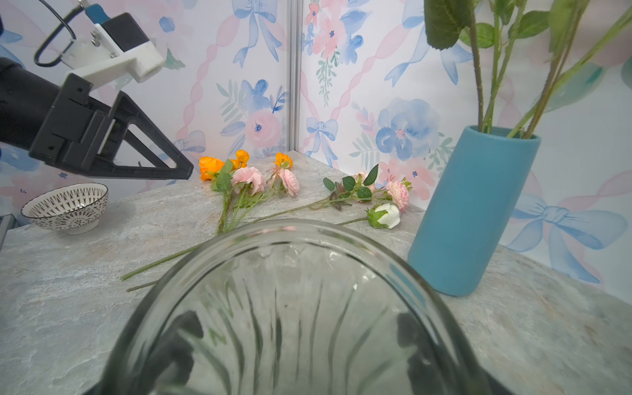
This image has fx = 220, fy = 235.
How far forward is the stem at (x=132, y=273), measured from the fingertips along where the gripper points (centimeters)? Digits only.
19.6
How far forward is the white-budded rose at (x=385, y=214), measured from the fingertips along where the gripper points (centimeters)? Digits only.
31.2
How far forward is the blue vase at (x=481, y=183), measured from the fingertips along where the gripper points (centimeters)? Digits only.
17.3
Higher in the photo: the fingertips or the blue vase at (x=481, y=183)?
the blue vase at (x=481, y=183)
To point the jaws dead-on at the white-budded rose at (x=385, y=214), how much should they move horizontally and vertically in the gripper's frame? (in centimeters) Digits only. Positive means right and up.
+17.4, -13.9
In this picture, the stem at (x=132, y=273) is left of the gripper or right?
left
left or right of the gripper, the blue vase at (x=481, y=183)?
right
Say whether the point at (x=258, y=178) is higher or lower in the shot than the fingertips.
higher
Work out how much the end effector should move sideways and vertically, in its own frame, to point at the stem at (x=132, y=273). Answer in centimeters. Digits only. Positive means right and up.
-25.2, -16.4
